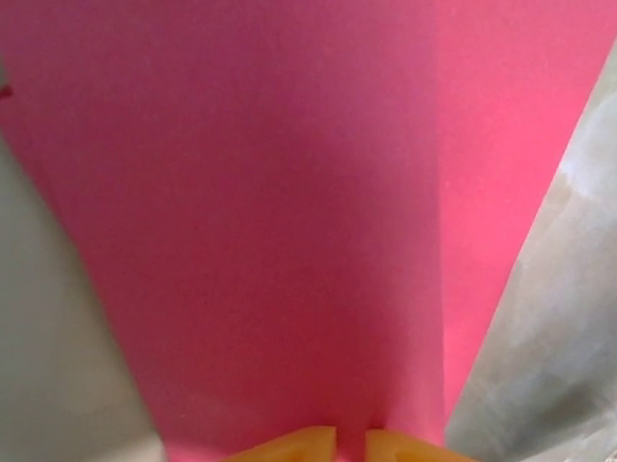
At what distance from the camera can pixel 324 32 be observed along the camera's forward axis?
6.3 centimetres

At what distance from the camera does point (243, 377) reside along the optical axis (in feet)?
0.283

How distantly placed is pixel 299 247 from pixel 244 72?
0.081 ft

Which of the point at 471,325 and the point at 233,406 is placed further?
the point at 471,325

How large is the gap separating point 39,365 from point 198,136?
40 millimetres

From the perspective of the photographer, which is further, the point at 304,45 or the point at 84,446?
the point at 84,446

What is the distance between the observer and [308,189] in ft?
0.237

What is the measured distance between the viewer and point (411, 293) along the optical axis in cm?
8.8

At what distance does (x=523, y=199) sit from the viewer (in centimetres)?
10.3

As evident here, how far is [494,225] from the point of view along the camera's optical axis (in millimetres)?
102

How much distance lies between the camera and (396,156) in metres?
0.075

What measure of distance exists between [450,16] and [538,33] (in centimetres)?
1.8

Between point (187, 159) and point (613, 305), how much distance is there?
0.142 metres

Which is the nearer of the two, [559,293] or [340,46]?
[340,46]

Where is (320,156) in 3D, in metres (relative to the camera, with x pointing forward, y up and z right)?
(0.070, 0.009, 0.002)

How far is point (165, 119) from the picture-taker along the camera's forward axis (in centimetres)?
6.2

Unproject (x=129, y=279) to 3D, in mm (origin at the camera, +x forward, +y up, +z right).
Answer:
(72, -6, -22)

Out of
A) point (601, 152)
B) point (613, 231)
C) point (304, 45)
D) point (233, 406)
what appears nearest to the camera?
point (304, 45)

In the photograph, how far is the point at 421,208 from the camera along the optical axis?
0.266ft

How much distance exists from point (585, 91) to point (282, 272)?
61mm

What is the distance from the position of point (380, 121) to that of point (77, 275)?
42 mm

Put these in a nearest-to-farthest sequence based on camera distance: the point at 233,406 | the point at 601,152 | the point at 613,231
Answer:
the point at 233,406 < the point at 601,152 < the point at 613,231

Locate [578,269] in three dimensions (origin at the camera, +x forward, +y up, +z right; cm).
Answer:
(13.6, -0.9, 6.7)
